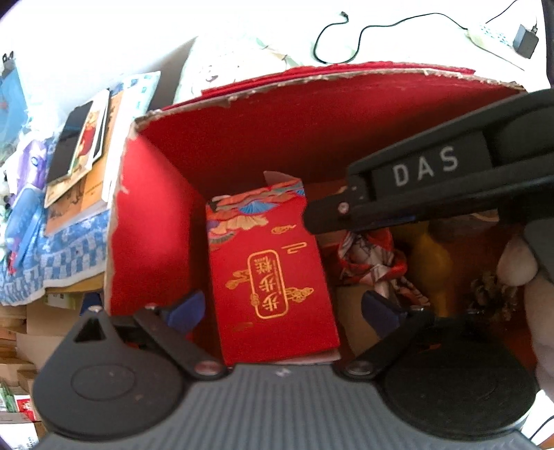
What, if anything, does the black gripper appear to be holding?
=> Nothing
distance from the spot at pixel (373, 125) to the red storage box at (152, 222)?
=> Around 15 centimeters
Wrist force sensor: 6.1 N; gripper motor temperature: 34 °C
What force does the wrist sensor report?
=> 6.1 N
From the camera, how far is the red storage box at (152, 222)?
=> Around 14 centimeters
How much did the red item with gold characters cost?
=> Can't tell from the photo
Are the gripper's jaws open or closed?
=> Open
